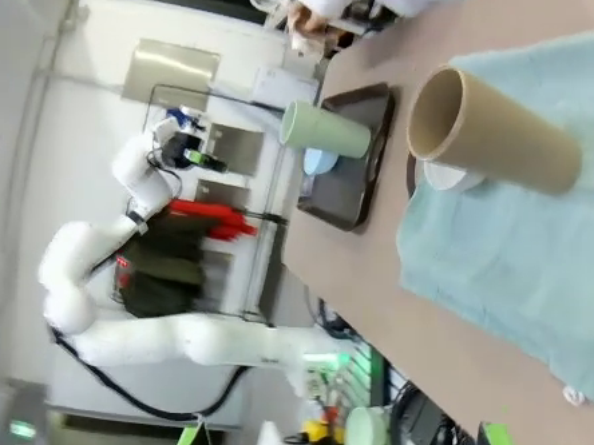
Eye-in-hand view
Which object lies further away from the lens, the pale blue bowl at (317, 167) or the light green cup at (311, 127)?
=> The pale blue bowl.
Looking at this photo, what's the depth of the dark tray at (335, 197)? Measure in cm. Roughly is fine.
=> 101 cm.
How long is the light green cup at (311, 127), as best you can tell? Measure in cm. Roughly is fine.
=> 17 cm.
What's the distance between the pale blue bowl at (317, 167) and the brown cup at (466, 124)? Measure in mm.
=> 679 mm.
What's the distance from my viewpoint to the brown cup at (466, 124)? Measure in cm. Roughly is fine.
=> 35 cm.
